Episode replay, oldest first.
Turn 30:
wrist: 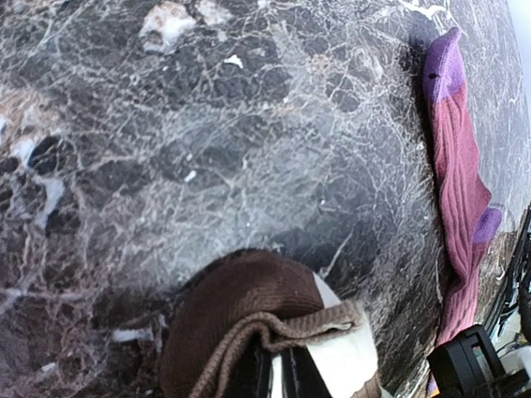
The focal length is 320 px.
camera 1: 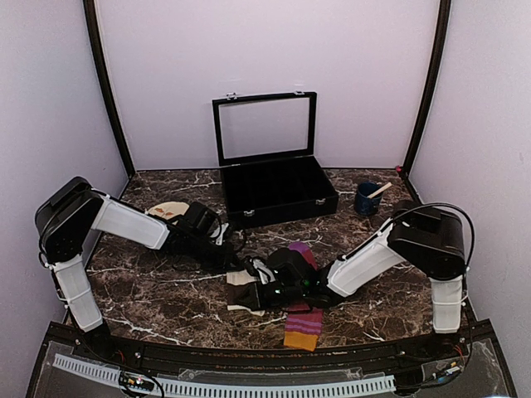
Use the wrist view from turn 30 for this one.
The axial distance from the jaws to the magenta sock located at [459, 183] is 10.1 centimetres.
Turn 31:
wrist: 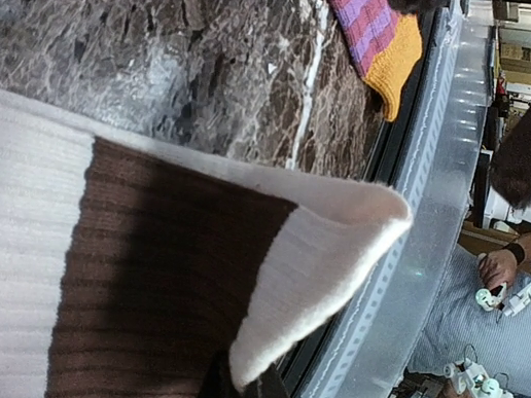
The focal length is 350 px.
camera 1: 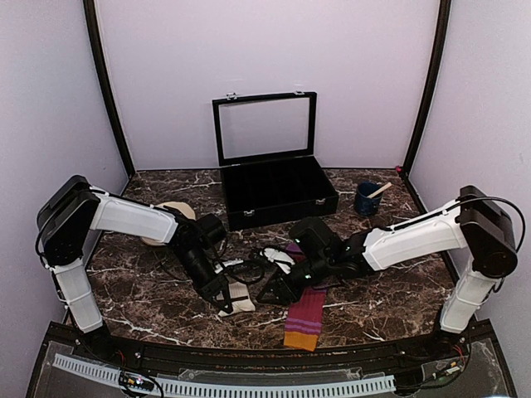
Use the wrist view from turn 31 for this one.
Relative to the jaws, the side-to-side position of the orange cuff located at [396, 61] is 8.6 centimetres to the right.
